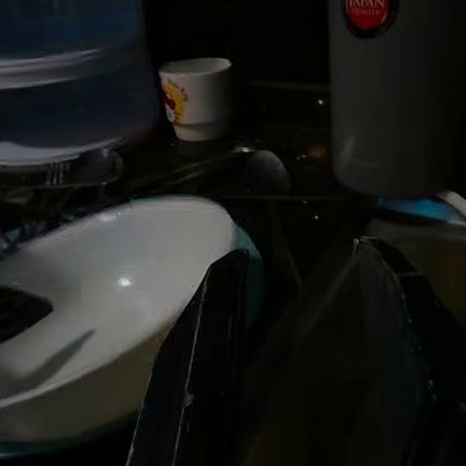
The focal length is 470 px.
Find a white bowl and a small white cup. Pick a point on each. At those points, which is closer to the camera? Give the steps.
White bowl: pixel (119, 272), depth ≈ 28.8 cm
Small white cup: pixel (195, 84), depth ≈ 52.7 cm
Compare the depths: 28.8 < 52.7
Answer: white bowl
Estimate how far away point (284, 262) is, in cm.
35.3
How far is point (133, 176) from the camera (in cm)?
48.2
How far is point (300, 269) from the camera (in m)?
0.350
